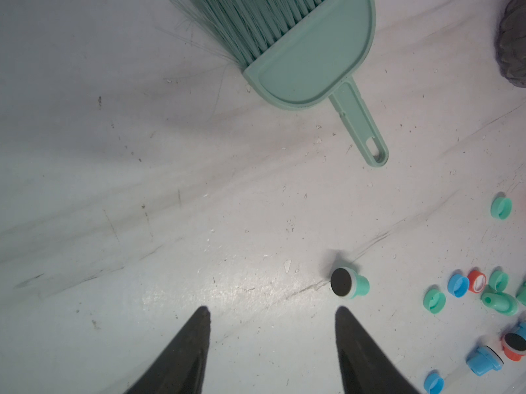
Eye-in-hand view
<question>What's the distance to the green brush from the camera position?</question>
<answer>164 mm</answer>
<question>What's the distance to the red-rimmed cap at (476, 278) from the camera position?</question>
<answer>280 mm</answer>
<question>lateral delta fingertips to the green brush</question>
<answer>16 mm right</answer>
<question>Do I correct left or right to get aligned with the red-rimmed cap at (476, 278)?</question>
<answer>right</answer>
